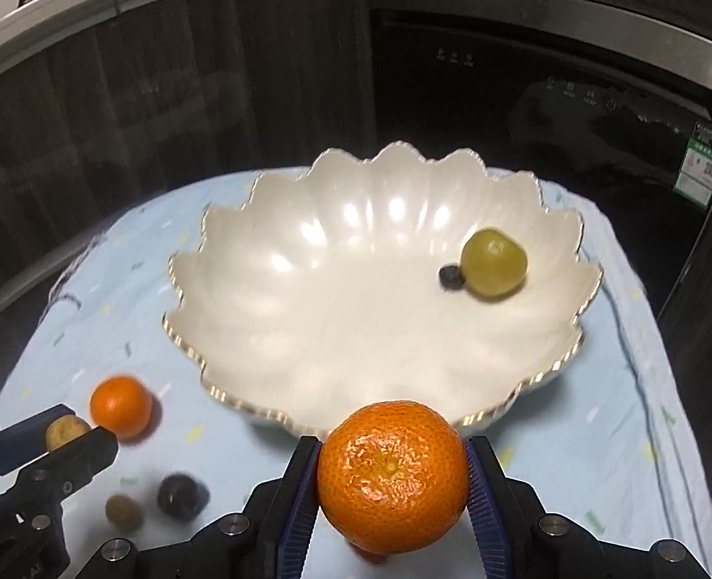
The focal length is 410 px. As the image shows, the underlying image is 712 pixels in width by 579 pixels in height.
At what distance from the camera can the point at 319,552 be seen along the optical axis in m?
0.183

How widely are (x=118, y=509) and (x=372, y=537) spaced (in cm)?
19.0

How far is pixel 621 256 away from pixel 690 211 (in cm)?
12.6

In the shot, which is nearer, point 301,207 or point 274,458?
point 274,458

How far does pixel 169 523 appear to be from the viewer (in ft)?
0.653

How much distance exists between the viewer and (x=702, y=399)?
1.235ft

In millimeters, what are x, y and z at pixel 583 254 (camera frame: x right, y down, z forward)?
(197, -35, 323)

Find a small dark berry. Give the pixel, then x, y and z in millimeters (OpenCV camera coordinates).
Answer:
(451, 277), at (70, -10, 299)

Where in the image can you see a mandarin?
(392,494)

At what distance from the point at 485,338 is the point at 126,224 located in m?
0.430

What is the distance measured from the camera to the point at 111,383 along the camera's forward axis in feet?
0.788

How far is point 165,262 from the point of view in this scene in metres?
0.386

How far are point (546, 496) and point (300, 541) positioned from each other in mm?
169

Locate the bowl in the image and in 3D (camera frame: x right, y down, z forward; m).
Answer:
[319, 315], at (-0.027, 0.019, 0.305)

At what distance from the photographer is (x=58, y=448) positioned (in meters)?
0.126

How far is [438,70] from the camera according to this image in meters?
0.555

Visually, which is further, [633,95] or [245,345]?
[633,95]

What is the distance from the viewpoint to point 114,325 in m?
0.328

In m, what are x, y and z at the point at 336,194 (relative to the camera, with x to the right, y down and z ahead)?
(-0.018, -0.086, 0.368)

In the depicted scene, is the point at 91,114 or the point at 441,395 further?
the point at 91,114
